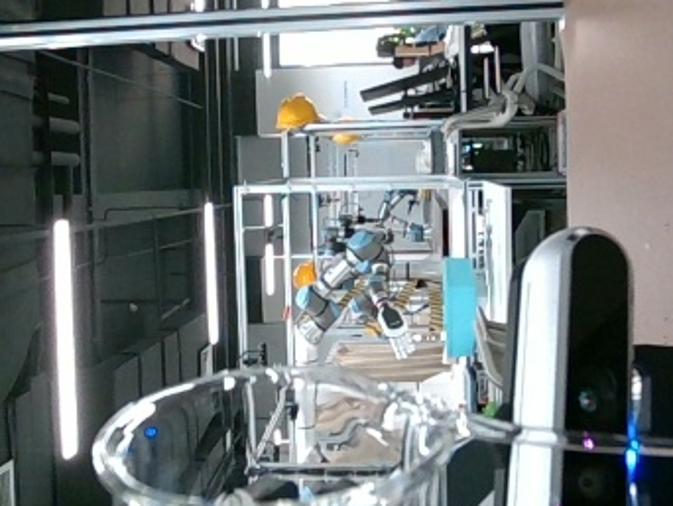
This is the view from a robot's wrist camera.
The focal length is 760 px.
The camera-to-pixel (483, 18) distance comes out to 125.8 centimeters.
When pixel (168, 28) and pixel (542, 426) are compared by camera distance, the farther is pixel (168, 28).
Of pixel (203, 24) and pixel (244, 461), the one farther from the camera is pixel (203, 24).
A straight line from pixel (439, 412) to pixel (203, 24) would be 126.0 centimeters long.
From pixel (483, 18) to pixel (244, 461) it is 123.2 centimeters.
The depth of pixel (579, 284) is 21.0 centimeters.
